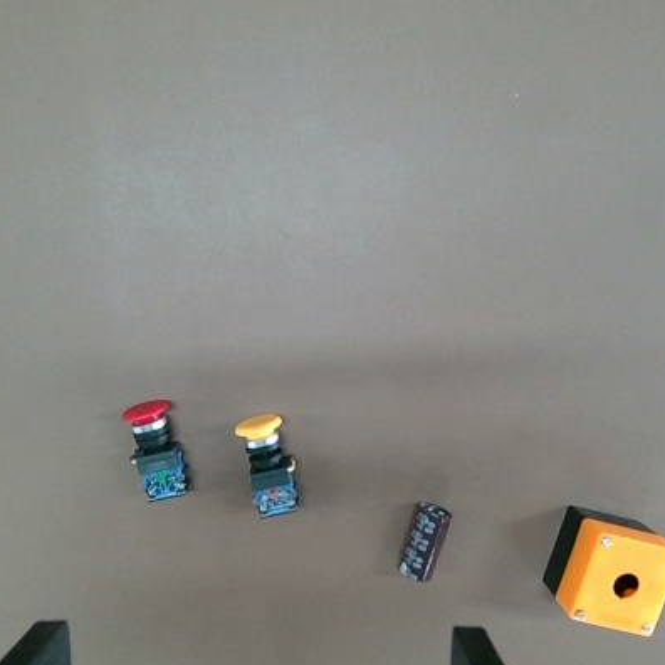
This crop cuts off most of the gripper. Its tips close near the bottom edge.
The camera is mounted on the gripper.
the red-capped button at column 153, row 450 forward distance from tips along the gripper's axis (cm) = 36.7
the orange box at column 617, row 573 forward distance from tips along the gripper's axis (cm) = 33.5
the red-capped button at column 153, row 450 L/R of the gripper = left
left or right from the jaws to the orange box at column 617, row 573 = right
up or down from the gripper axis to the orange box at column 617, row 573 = down
